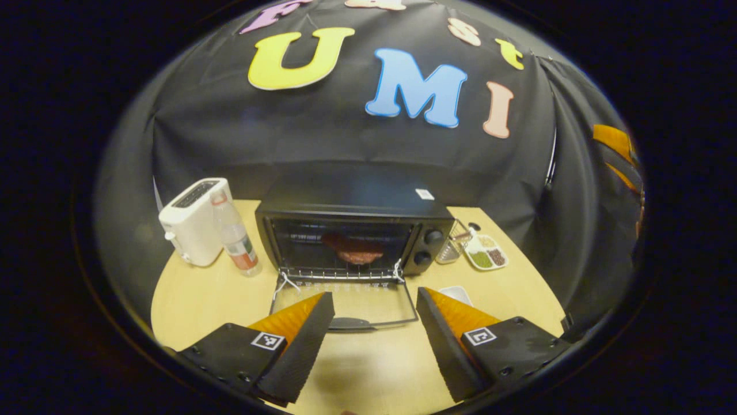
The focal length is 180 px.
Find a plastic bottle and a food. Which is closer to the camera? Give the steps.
Plastic bottle: at (228, 222), depth: about 26.0 cm
Food: at (357, 251), depth: about 36.5 cm
Compare the depths: 26.0 < 36.5
Closer: plastic bottle
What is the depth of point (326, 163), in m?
0.579
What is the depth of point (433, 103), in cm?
51.2
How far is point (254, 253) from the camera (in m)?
0.337
